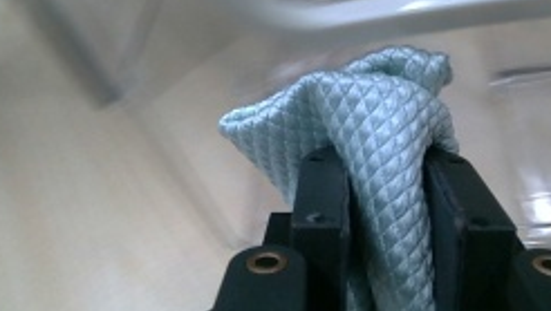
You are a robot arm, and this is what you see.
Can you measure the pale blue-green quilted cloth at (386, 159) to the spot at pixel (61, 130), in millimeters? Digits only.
196
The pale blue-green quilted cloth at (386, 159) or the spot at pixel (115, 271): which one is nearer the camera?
pale blue-green quilted cloth at (386, 159)
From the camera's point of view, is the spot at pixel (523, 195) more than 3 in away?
Yes
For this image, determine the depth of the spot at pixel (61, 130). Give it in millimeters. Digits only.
242
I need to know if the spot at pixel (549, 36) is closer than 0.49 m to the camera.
Yes
